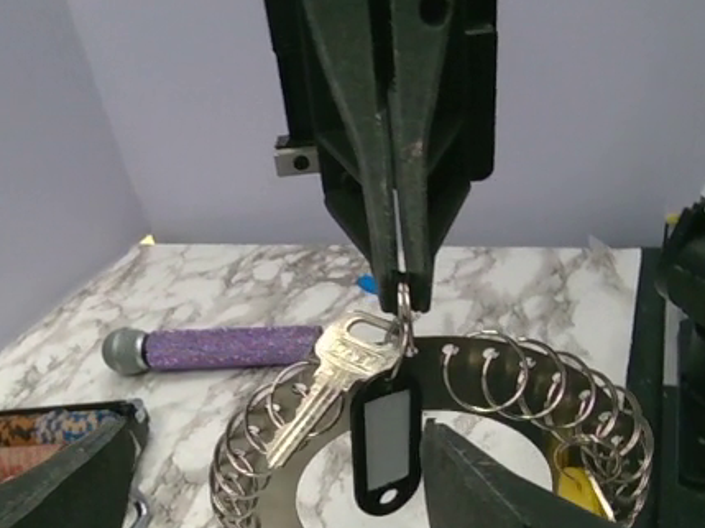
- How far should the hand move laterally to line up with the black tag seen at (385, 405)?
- 29 mm right
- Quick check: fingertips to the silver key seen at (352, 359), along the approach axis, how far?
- About 33 mm
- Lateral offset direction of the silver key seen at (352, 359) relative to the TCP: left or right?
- Right
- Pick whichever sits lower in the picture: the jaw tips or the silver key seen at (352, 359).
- The jaw tips
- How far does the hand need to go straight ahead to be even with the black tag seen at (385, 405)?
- About 24 mm
